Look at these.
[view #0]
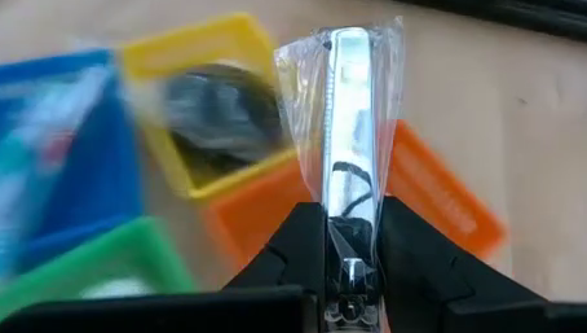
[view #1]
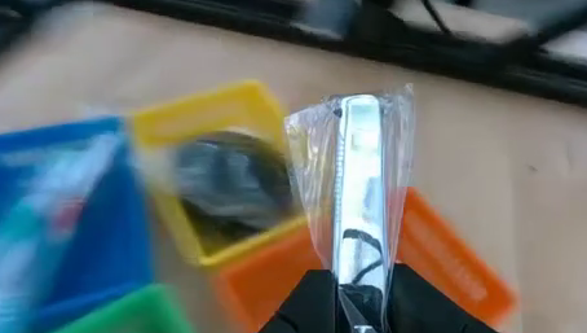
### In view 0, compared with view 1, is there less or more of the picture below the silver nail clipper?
more

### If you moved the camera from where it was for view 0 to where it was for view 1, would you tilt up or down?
up

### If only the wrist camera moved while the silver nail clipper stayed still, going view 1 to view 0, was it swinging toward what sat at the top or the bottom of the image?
the bottom

